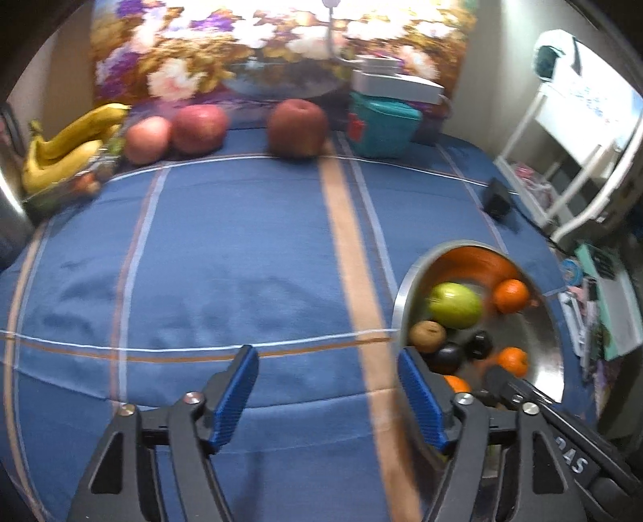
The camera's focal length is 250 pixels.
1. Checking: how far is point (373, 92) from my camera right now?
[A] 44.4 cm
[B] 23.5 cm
B
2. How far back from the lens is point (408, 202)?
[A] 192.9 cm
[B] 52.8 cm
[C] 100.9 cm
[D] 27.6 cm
D
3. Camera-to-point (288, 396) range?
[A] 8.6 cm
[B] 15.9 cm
B
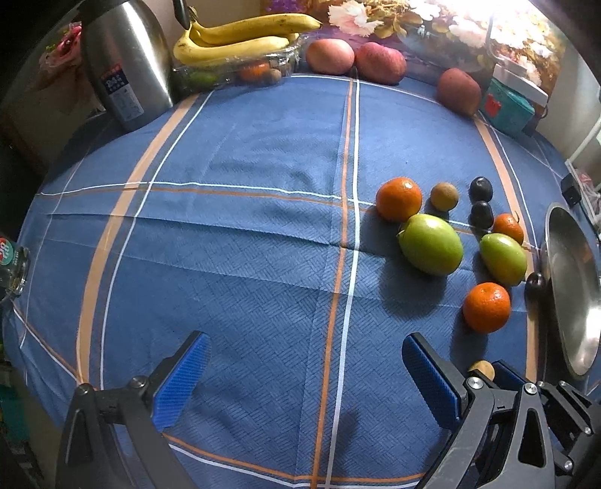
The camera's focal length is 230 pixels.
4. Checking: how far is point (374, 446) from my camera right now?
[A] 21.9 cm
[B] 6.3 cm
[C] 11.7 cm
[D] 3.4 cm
C
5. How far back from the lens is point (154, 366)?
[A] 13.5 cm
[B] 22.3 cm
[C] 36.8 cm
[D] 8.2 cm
A
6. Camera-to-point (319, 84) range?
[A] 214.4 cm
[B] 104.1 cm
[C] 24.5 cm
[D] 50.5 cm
C
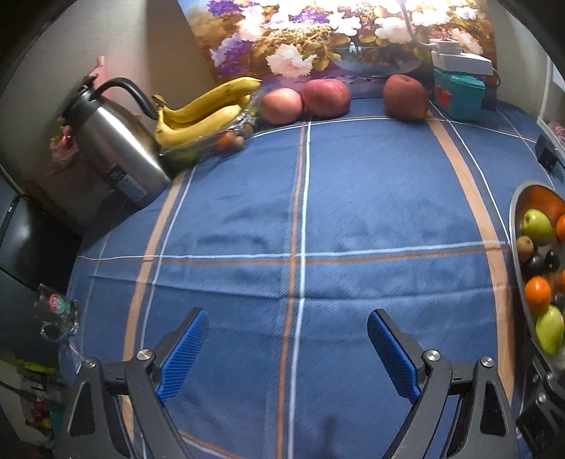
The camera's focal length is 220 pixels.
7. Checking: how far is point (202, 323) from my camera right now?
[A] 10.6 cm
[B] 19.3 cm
A
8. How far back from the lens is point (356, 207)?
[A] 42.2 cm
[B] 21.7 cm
B
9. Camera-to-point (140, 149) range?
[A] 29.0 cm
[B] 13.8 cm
A
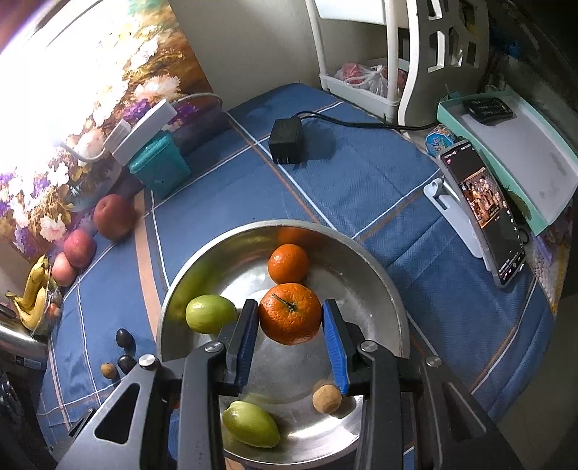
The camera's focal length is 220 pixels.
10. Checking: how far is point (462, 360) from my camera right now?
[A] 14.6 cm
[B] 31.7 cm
A
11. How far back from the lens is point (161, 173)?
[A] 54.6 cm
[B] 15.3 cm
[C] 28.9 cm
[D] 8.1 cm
C
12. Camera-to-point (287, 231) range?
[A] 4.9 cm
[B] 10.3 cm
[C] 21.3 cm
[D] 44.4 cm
C
